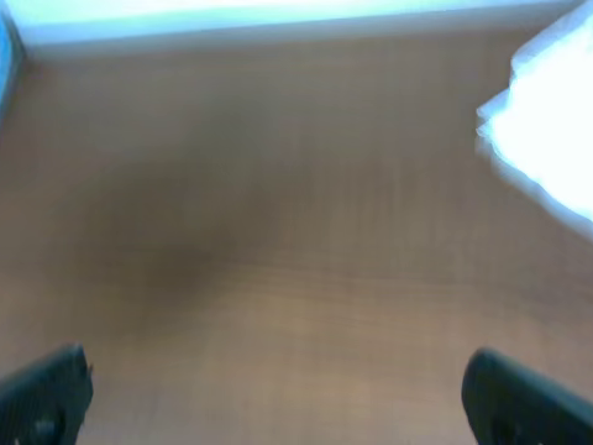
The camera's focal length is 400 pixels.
Which object has the greater depth, pixel (159, 197) or pixel (423, 388)?
(A) pixel (423, 388)
(B) pixel (159, 197)
Answer: B
Given pixel (87, 314) and pixel (371, 94), return the one closer to the camera.
(A) pixel (371, 94)
(B) pixel (87, 314)
Answer: B
From where this photo was taken, how far away is pixel (518, 106)?
(A) 72cm
(B) 27cm
(C) 44cm
Answer: C
Can you measure pixel (87, 314) to pixel (340, 218)?
(A) 27cm
(B) 14cm
(C) 10cm
(D) 19cm
Answer: A
Compute the depth of pixel (340, 218) in camera coordinates.
(A) 41cm
(B) 28cm
Answer: A
How far back from the lens is pixel (219, 179)?
(A) 46cm
(B) 16cm
(C) 27cm
(D) 9cm
Answer: A
